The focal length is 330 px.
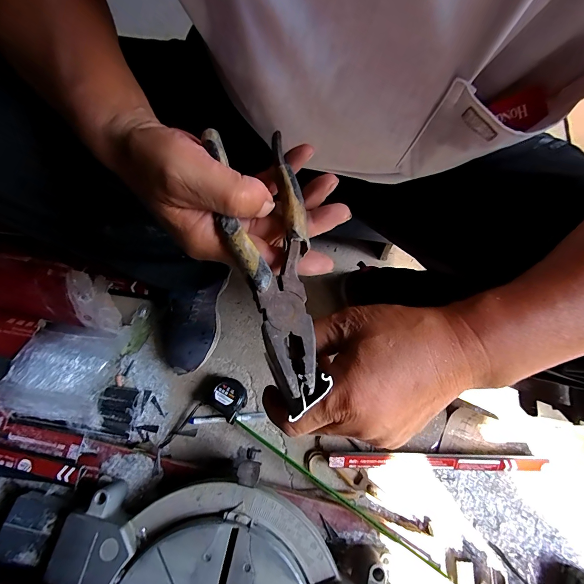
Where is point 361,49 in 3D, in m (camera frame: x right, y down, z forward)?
(0.043, -0.152, 0.206)

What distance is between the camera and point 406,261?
2.419ft

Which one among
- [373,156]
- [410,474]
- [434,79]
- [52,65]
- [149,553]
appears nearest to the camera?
[434,79]

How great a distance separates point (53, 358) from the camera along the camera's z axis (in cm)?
53.9

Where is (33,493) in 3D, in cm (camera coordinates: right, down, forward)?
(-40.8, 31.8, 52.0)

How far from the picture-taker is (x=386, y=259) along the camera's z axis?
28.54 inches

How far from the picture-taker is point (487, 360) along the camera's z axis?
20.4cm

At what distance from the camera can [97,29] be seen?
25.0cm

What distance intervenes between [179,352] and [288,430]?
1.491 feet

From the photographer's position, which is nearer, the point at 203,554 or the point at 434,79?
the point at 434,79

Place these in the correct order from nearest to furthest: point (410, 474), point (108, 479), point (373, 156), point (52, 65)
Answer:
point (52, 65), point (373, 156), point (108, 479), point (410, 474)

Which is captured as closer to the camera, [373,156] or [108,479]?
[373,156]

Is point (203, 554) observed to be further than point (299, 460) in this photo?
No

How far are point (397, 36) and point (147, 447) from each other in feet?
2.207

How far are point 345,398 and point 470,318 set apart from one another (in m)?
0.094

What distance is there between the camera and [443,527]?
54.7 centimetres

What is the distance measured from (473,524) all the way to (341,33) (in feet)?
2.330

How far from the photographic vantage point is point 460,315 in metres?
0.211

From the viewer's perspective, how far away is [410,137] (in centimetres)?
25.4

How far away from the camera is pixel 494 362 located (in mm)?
204

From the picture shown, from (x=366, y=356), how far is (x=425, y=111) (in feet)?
0.561

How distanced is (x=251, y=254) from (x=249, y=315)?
500mm

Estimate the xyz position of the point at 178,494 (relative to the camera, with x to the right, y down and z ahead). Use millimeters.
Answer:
(-171, 303, 494)
